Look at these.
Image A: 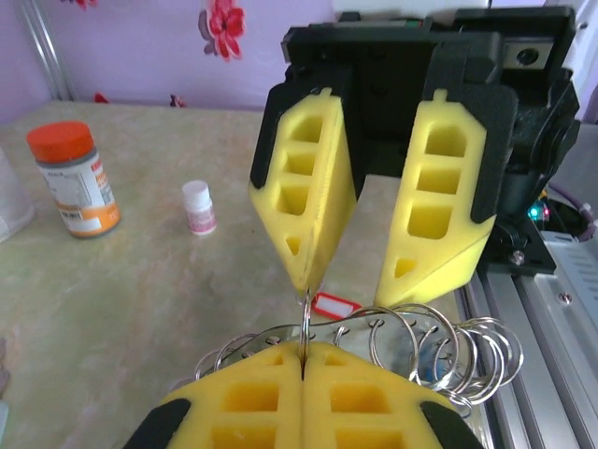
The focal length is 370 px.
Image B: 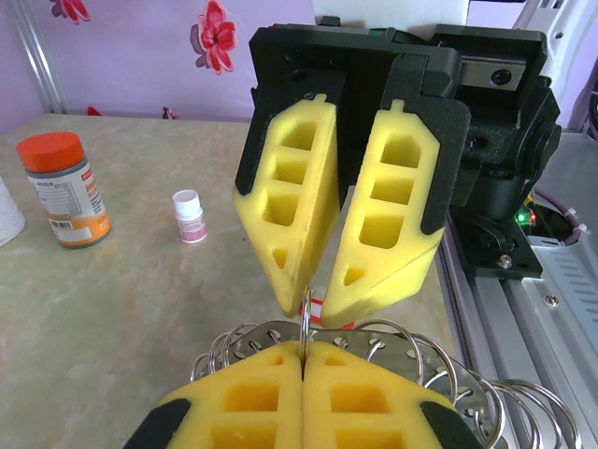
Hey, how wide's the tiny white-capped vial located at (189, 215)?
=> approximately 2.7cm
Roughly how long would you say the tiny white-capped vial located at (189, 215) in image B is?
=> approximately 5.6cm
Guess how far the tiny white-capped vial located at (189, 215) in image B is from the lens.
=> approximately 37.1cm
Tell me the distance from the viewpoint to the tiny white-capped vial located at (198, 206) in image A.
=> approximately 36.8cm
